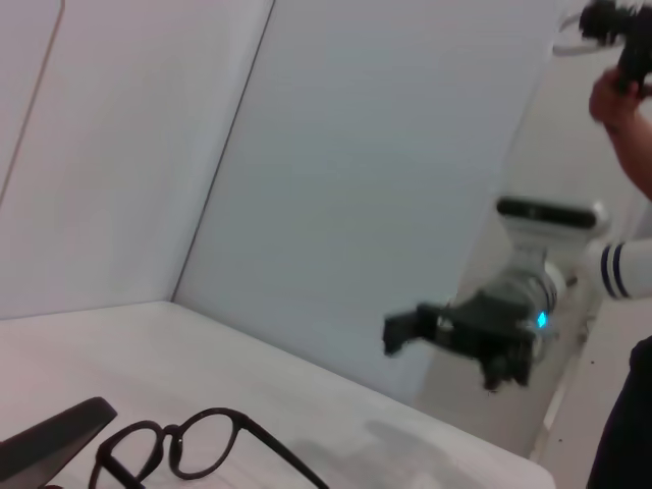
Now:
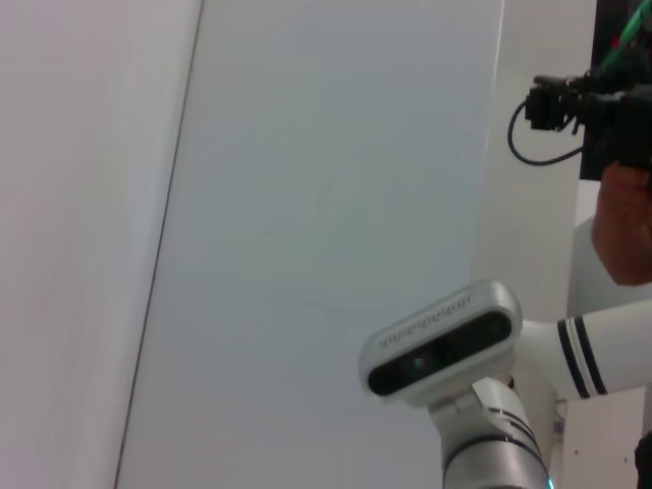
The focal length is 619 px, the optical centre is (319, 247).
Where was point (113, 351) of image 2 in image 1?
[198, 157]
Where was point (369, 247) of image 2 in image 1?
[424, 113]
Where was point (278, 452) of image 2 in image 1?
[313, 266]
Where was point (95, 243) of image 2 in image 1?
[197, 62]
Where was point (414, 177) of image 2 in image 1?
[479, 57]
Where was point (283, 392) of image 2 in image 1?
[326, 221]
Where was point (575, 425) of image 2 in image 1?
[598, 338]
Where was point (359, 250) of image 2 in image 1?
[415, 114]
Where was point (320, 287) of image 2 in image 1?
[374, 141]
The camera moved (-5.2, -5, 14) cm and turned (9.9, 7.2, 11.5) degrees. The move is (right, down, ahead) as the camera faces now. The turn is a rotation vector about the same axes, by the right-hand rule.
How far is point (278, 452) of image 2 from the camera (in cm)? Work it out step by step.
Match in image 1: (313, 266)
Lens distortion: small
Corrected for the turn = (313, 266) rotated by (-9.9, -7.2, -11.5) degrees = (249, 384)
Shift in y = 384 - 452 = -68 px
Pixels from centre = 384 - 247 = 137 px
Depth = (focal length · move down - pixels from centre · move ahead) / shift = (619 · (-5) - 137 · 14) / (-68) = (-3095 - 1918) / (-68) = -5013 / (-68) = 73.7 cm
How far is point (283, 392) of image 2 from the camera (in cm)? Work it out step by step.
Match in image 1: (326, 221)
Lens distortion: small
Corrected for the turn = (326, 221) rotated by (-9.9, -7.2, -11.5) degrees = (253, 335)
Shift in y = 335 - 392 = -57 px
Pixels from centre = 335 - 247 = 88 px
Depth = (focal length · move down - pixels from centre · move ahead) / shift = (619 · (-5) - 88 · 14) / (-57) = (-3095 - 1232) / (-57) = -4327 / (-57) = 75.9 cm
